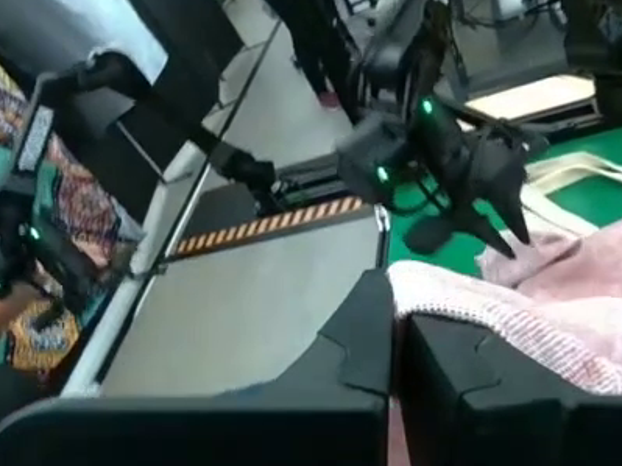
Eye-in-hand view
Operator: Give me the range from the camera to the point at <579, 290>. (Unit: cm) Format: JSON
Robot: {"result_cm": 54.0}
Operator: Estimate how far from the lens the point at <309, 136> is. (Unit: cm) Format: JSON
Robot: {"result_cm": 286.8}
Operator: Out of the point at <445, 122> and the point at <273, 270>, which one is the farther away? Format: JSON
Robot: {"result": "point at <273, 270>"}
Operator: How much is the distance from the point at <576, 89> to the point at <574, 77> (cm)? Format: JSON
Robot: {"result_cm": 4.7}
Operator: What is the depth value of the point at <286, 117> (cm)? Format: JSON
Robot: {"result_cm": 316.7}
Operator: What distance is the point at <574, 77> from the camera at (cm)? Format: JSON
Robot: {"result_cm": 83.6}
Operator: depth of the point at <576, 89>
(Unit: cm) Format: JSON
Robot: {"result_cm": 80.4}
